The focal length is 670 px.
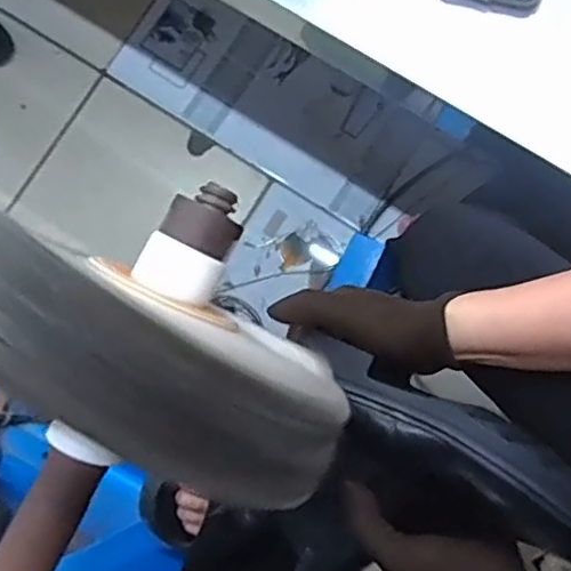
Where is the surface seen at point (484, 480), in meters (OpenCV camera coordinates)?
(0.122, 0.118, 0.390)

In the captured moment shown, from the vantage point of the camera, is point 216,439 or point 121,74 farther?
point 121,74

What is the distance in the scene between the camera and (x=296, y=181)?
1.267m

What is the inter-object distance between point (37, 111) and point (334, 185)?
0.601 meters

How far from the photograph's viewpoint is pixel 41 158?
4.620 ft

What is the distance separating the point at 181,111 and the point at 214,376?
1.096 metres

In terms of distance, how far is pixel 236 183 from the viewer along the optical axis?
1.293 metres

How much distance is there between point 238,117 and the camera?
1315 mm

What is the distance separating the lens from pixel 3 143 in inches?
56.53

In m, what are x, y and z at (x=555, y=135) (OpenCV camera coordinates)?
(0.202, -0.112, 0.470)

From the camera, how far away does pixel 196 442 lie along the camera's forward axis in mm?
314

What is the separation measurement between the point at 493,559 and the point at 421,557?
4.6 cm

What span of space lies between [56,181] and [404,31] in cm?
96.8

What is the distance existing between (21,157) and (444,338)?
3.887ft

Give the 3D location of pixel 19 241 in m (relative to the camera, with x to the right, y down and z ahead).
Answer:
(-0.106, -0.018, 0.313)

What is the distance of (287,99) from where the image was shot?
1.294 metres

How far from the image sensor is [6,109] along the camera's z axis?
1447 millimetres

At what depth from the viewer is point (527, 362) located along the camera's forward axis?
41.2 cm

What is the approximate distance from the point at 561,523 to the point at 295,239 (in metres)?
0.925
